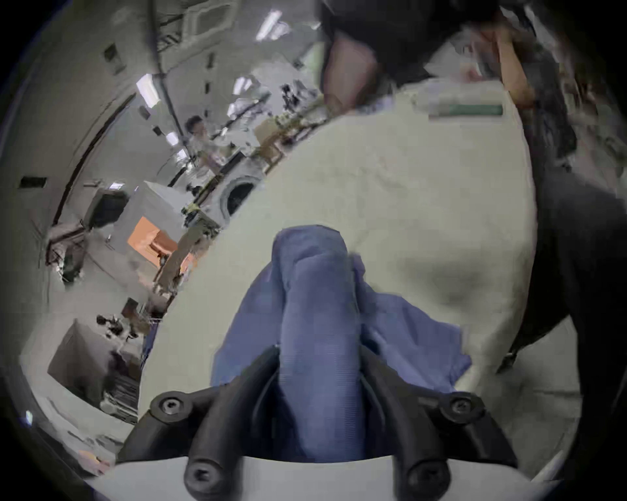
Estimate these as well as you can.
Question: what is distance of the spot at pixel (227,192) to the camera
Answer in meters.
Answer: 1.350 meters.

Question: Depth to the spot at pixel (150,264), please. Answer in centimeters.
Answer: 458.0 centimeters.

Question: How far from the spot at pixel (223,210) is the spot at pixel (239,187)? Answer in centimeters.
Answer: 23.3 centimeters.

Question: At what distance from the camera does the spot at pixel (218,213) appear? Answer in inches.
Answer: 53.5 inches.

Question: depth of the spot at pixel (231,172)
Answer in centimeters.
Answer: 131.3 centimeters.

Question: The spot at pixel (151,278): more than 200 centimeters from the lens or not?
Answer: Yes.

